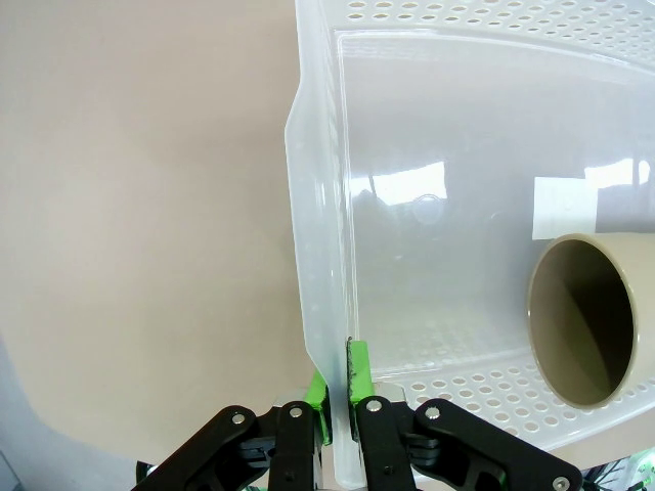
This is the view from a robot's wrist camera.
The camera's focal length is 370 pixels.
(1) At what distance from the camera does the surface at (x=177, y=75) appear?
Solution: 8.4 inches
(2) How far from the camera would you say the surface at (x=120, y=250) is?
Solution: 9.9 inches
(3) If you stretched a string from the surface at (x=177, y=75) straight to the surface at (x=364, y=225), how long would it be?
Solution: 6.2 inches
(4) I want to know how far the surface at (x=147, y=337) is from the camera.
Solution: 10.6 inches
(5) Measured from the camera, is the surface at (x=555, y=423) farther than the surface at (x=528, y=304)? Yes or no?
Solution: no
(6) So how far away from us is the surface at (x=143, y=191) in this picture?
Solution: 9.3 inches
